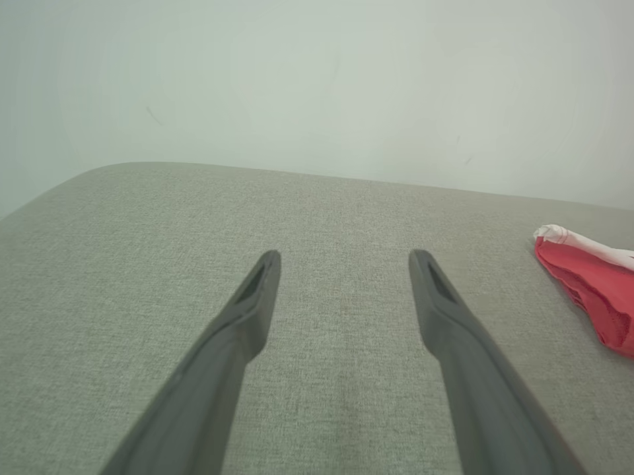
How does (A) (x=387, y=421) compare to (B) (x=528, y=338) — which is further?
(B) (x=528, y=338)

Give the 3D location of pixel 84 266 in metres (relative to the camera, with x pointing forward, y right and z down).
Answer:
(0.257, -0.181, 0.023)

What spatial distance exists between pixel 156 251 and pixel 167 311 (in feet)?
0.239

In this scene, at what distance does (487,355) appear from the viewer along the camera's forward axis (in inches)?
2.59

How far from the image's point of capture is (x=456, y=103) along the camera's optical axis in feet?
1.822

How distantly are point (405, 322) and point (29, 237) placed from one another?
336mm

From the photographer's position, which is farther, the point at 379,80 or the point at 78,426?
the point at 379,80

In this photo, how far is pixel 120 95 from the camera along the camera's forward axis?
587 mm

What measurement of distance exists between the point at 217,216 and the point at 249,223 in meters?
0.035

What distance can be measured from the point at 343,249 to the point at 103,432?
201 mm

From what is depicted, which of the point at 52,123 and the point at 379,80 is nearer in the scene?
the point at 379,80

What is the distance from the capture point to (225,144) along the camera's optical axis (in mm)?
620

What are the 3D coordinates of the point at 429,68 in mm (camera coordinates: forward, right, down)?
(533, 191, -287)

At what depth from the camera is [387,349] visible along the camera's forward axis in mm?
201

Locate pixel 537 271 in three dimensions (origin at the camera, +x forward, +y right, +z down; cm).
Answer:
(27.2, 20.1, 3.1)

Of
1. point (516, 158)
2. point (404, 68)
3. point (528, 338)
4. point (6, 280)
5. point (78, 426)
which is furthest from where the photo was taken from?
point (516, 158)

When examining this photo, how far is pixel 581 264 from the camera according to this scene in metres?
0.265

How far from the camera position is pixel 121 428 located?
0.525ft

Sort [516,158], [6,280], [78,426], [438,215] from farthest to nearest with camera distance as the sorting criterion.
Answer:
[516,158] > [438,215] > [6,280] > [78,426]

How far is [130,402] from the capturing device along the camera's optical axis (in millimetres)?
171

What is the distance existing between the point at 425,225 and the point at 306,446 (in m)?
0.242

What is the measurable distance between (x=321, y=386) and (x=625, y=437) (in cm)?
18.0

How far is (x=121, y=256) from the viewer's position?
0.880 ft
